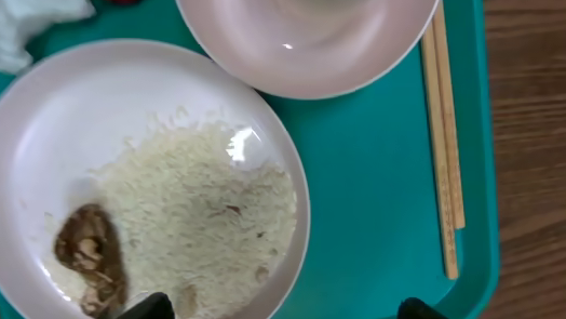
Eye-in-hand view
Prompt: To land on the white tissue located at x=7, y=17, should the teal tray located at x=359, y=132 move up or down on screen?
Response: up

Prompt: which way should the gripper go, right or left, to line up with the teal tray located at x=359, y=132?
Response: right

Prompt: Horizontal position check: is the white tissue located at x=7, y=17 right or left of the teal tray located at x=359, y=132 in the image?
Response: left

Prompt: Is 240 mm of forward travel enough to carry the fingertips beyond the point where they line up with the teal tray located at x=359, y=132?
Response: Yes.

